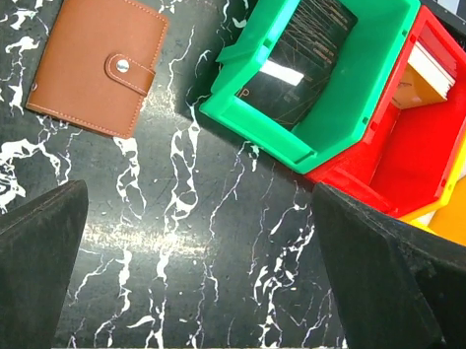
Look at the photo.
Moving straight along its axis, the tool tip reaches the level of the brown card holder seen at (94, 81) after 13.9 cm.
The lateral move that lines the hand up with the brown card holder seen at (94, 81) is 8.0 cm left.
